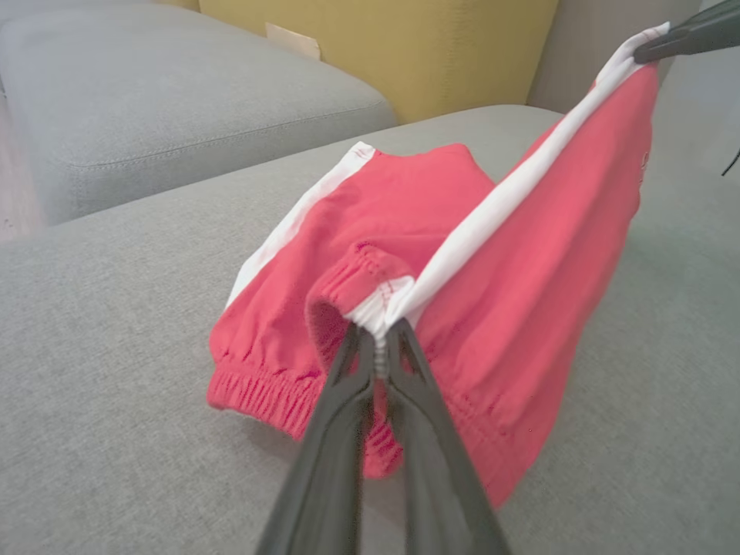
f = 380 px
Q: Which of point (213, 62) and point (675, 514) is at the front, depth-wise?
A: point (675, 514)
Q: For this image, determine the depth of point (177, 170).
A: about 500 mm
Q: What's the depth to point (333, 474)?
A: about 60 mm
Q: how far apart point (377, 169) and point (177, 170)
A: about 309 mm
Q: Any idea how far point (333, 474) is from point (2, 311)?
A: about 263 mm
